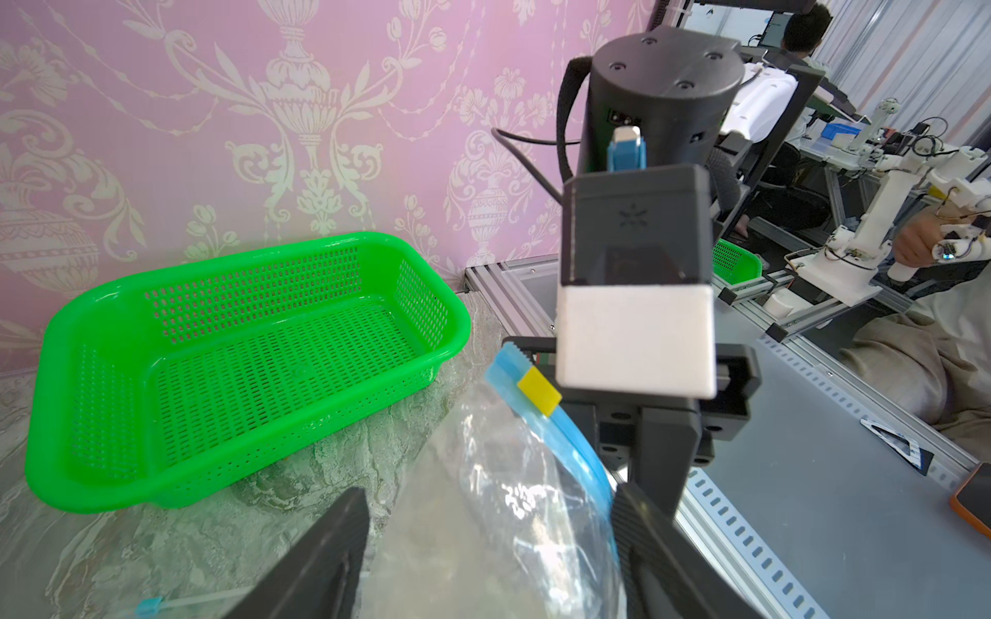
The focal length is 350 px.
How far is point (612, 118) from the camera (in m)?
0.140
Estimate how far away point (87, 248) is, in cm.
40.1
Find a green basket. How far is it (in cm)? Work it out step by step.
Position in the image: (208, 364)
Opposite edges: (220, 258), (262, 467)
Span in the image = √((262 − 220)² + (467 − 258)²) = 213 px
Actual span ≈ 25.0 cm
Depth = focal length × actual span / span in the image = 350 × 25.0 / 213 = 41.1 cm
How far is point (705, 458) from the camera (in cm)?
16.2
